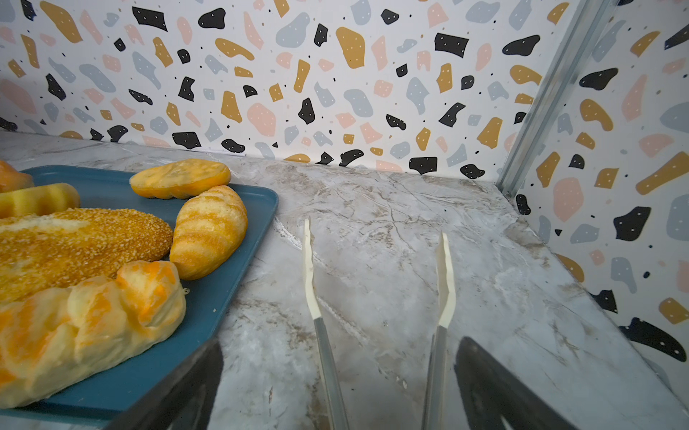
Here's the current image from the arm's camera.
Is the target, the blue tray near <89, 402>, left or right of where the fingers are? Return JSON. -> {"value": "left"}
How much should the hand move up or down, in its own frame, to line up with the blue tray near <89, 402> in metres? Return JSON. Use signs: + is down. -> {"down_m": 0.088}
What depth would a depth sensor at the camera report for the blue tray near <89, 402> in metres? Return JSON. -> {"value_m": 0.158}
